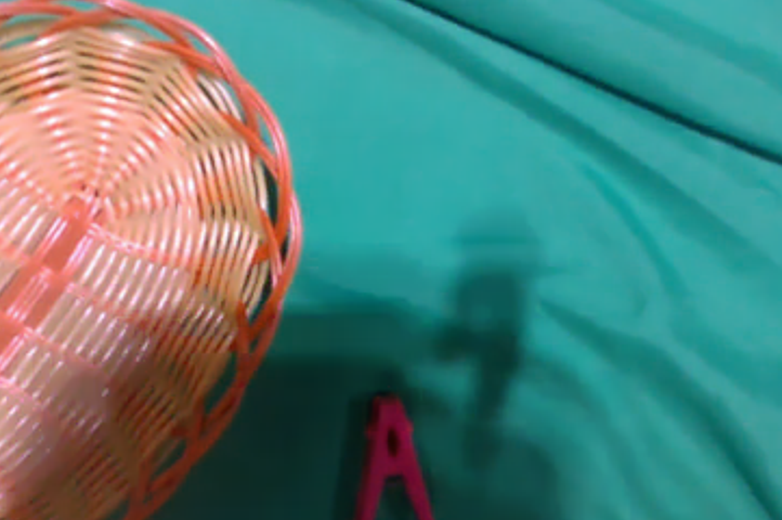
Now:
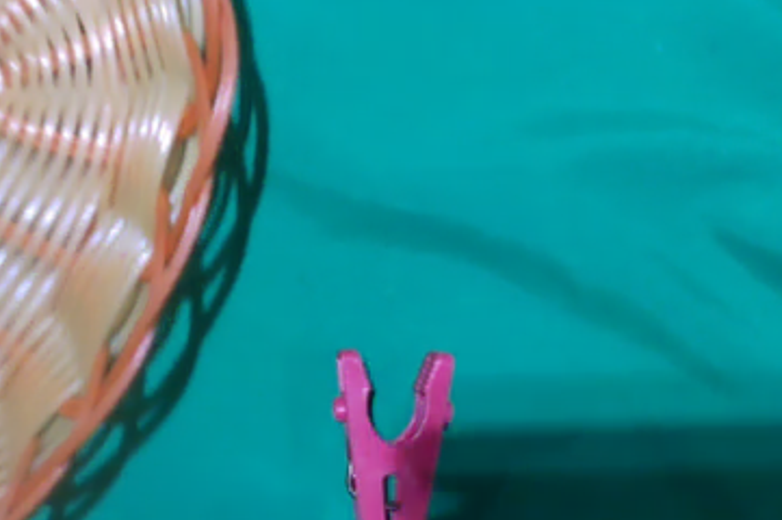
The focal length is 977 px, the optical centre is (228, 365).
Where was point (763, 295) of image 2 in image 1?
[570, 351]
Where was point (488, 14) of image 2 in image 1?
[423, 181]
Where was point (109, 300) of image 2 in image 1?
[201, 367]
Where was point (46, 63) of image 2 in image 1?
[146, 202]
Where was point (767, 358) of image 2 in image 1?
[571, 386]
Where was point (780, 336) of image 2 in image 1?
[578, 374]
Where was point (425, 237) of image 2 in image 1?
[382, 316]
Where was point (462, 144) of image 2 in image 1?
[406, 259]
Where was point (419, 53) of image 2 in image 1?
[381, 203]
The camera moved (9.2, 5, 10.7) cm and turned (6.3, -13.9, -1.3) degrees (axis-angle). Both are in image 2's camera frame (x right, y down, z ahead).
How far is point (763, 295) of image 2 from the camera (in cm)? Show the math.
In image 1: (570, 351)
Lens distortion: small
With the camera's turn undone = (570, 351) rotated by (-6.3, 13.9, 1.3) degrees = (869, 476)
Shift in y = 476 − 295 = 181 px
Pixels from centre = 476 − 365 = 111 px
Depth = (focal length × move down − pixels from centre × move ahead) ÷ shift = (977 × 5 − 111 × 10.7) ÷ 181 = (4885 − 1187.7) ÷ 181 = 3697.3 ÷ 181 = 20.4 cm
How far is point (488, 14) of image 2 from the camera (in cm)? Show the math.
In image 1: (423, 181)
Lens distortion: small
With the camera's turn undone = (423, 181) rotated by (-6.3, 13.9, 1.3) degrees = (686, 288)
Shift in y = 288 − 14 = 274 px
Pixels from centre = 288 − 365 = -77 px
Depth = (focal length × move down − pixels from centre × move ahead) ÷ shift = (977 × 5 − (-77) × 10.7) ÷ 274 = (4885 − (-823.9)) ÷ 274 = 5708.9 ÷ 274 = 20.8 cm
